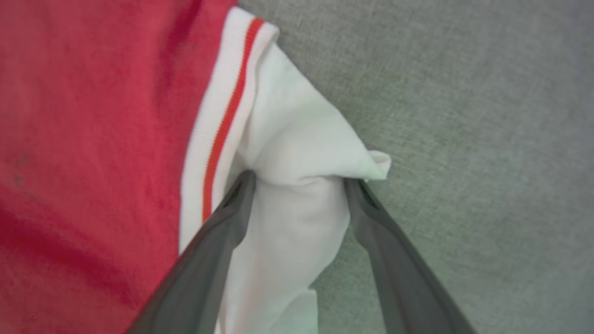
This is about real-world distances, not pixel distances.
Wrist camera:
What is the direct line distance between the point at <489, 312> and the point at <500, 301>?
0.3 in

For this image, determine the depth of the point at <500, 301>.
4.1 in

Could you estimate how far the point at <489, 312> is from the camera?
4.1 in

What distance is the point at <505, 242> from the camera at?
3.8 in

